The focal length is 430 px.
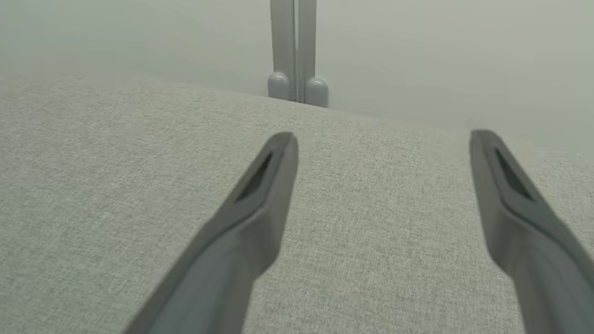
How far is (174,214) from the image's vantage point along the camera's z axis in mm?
303

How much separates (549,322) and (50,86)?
1.611 ft

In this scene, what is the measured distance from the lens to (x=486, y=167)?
8.9cm

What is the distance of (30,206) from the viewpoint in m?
0.313

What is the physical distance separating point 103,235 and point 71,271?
27 mm

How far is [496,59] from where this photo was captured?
0.617 metres

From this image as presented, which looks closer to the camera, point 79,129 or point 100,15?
point 79,129

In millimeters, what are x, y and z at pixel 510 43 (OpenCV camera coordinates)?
(321, -184, 595)

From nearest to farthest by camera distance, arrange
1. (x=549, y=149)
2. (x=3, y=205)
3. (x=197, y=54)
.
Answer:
(x=3, y=205)
(x=549, y=149)
(x=197, y=54)

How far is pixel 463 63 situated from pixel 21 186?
1.878 ft

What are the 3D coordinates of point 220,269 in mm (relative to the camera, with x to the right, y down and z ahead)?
(-12, 17, 77)

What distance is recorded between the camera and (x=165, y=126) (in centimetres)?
39.1

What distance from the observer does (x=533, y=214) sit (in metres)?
0.077

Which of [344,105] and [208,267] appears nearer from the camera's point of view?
[208,267]

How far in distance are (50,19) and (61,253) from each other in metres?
0.727

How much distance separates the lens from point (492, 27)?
0.589 meters

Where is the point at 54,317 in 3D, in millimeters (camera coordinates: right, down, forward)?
(-122, 76, 251)

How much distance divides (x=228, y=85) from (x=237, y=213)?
0.749 metres

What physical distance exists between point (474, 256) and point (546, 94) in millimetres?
479

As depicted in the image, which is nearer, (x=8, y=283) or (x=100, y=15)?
(x=8, y=283)

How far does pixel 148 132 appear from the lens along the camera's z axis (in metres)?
0.384

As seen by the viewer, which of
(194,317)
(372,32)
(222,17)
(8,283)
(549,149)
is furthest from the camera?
(222,17)

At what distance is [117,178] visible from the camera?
33.3 cm
